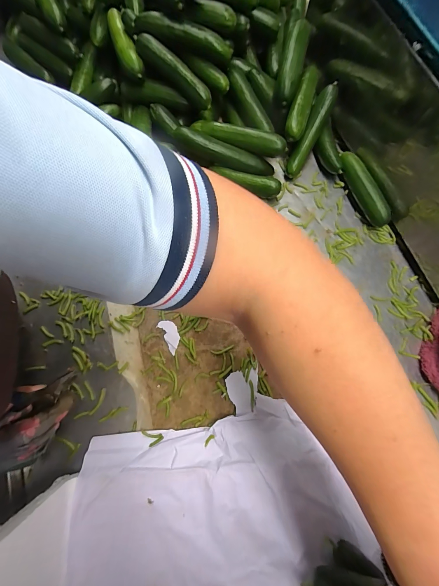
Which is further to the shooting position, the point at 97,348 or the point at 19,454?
the point at 97,348

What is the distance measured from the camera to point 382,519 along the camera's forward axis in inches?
5.45

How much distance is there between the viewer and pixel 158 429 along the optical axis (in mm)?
317

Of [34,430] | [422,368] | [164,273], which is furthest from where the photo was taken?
[422,368]

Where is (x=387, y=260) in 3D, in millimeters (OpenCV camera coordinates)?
(256, -49, 377)

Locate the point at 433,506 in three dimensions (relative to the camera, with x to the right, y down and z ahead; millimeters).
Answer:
(113, 112, 130)

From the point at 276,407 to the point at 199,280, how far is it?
0.268 m

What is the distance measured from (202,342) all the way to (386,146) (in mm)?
451

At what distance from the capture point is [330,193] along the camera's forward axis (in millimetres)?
402

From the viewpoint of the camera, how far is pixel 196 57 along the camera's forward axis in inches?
14.24

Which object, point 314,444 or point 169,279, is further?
point 314,444

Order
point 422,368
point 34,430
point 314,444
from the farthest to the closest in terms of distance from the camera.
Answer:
point 422,368 → point 314,444 → point 34,430

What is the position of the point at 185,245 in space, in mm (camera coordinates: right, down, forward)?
(-15, -22, 113)

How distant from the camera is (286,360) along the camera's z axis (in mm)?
141

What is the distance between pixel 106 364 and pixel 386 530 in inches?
12.79

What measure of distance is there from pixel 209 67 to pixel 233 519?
590 millimetres

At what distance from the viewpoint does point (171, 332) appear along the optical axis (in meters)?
0.345

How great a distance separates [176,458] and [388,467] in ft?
0.785

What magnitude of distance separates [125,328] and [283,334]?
27.5 centimetres

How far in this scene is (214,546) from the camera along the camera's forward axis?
10.45 inches

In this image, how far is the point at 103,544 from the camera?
264mm

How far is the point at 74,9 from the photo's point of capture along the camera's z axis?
1.410ft
